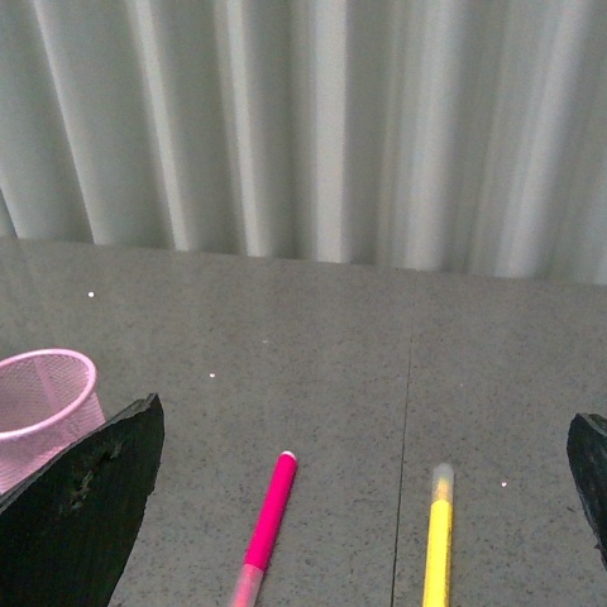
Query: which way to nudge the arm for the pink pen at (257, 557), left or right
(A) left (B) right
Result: (A)
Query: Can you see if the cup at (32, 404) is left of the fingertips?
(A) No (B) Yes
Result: (B)
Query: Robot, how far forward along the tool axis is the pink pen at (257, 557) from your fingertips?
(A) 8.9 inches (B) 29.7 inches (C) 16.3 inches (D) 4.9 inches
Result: (D)
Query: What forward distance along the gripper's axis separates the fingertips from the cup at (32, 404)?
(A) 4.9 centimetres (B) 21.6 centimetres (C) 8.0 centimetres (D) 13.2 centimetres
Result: (B)
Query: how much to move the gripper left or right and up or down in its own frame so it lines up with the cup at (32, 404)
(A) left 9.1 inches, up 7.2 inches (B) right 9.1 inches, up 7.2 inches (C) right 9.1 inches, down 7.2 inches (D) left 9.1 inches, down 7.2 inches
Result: (D)
